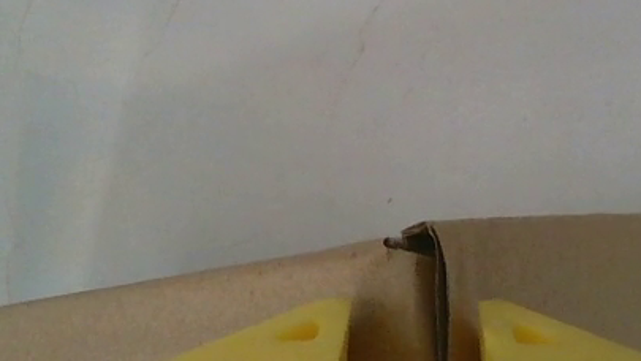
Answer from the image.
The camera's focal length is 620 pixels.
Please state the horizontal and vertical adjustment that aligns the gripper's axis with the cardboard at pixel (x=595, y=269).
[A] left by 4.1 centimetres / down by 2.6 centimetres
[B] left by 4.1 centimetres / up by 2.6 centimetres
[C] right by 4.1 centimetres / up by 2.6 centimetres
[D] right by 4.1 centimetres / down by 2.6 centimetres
[D]
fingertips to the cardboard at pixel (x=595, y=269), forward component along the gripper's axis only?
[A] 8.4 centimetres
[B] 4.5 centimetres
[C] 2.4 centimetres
[B]
